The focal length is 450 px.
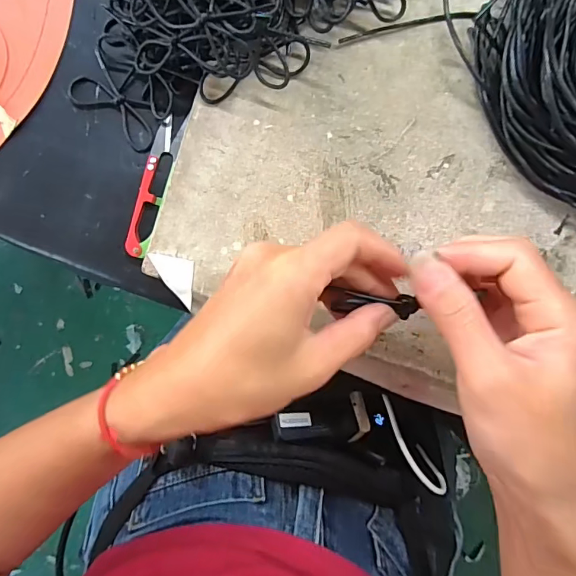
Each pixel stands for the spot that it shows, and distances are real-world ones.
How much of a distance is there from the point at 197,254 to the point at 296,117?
107 millimetres

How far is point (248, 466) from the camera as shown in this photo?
14.29 inches

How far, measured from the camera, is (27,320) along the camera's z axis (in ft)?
3.275

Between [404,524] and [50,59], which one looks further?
[404,524]

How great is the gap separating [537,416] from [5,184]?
0.334m

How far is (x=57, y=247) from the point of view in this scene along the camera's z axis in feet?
0.980

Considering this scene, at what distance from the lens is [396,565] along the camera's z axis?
1.261ft

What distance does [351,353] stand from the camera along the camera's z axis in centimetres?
21.9

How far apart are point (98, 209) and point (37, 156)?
5.8cm

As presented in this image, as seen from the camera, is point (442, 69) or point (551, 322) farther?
point (442, 69)

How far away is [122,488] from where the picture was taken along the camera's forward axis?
0.389 metres

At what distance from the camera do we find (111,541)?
0.361 metres

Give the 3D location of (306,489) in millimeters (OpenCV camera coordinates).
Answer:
(11, 146, 361)

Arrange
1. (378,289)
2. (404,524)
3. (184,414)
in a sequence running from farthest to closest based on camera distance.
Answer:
(404,524) → (378,289) → (184,414)

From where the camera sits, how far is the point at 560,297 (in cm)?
20.1

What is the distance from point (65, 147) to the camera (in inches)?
11.57

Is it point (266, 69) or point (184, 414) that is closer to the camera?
point (184, 414)

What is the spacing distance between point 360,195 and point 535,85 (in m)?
0.113

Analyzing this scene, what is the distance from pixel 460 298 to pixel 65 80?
0.287 metres

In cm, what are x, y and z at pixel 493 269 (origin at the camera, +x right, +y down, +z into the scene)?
(9.0, -1.0, 21.3)

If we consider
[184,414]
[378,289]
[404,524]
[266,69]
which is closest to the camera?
[184,414]

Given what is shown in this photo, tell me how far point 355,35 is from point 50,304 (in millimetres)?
945

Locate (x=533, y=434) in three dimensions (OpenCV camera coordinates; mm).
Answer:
(94, 55, 196)
